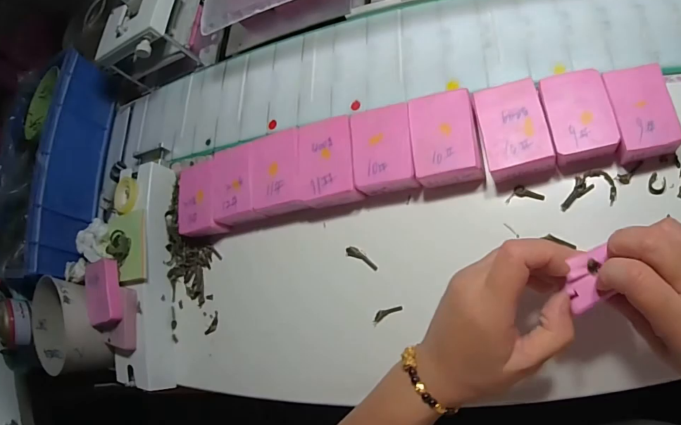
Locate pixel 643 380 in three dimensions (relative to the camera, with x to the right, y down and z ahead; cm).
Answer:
(22.3, 13.8, 25.5)

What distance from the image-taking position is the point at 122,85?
2.131 ft

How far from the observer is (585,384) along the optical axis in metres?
0.275

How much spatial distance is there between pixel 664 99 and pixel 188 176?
1.538 ft

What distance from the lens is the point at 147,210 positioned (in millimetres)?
464

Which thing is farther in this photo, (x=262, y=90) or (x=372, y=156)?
(x=262, y=90)

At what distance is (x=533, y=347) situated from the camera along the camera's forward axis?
232 millimetres

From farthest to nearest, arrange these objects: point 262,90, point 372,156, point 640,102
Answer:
point 262,90 > point 372,156 > point 640,102

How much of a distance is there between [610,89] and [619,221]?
0.107 metres

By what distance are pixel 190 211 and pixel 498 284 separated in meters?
0.332

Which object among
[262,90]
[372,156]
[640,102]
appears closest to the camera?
[640,102]

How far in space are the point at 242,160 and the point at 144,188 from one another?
0.146 meters

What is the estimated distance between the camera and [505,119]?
312 mm

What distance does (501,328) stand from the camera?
22.9cm

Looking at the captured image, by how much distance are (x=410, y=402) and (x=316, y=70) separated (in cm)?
32.8

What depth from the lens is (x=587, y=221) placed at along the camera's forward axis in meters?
0.300

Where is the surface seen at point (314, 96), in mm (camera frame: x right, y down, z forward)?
(-30, -116, 428)

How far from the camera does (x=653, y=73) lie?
0.861ft

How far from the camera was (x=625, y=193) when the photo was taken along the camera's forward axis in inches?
11.28

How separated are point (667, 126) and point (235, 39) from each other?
1.631ft

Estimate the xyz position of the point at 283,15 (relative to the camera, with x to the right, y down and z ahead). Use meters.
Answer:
(-0.081, -0.235, 0.488)

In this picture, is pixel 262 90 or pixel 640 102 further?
pixel 262 90
